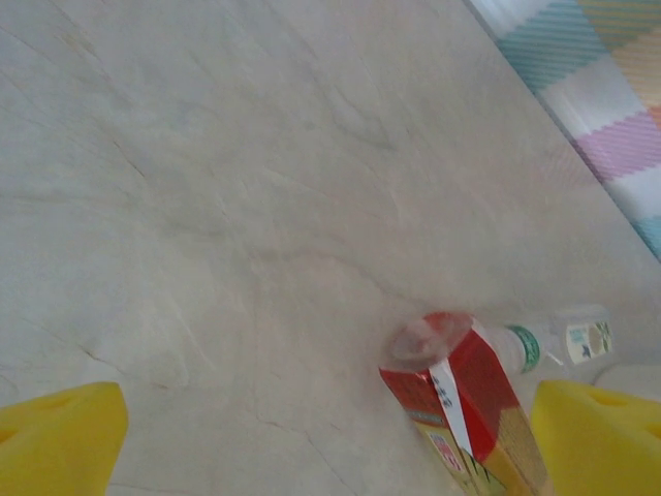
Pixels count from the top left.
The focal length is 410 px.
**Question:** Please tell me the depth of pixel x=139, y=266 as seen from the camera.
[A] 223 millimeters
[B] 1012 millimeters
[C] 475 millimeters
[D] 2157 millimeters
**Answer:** [A]

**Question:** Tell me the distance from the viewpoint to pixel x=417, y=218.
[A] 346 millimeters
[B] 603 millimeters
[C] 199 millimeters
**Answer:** [A]

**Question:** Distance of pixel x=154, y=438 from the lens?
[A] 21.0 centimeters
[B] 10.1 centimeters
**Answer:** [A]

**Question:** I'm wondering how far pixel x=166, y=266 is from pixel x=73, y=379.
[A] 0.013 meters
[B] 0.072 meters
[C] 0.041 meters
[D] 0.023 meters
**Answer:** [B]

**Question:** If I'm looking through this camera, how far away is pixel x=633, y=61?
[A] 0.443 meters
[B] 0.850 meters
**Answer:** [A]

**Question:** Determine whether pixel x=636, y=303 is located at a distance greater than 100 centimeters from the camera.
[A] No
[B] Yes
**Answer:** [A]

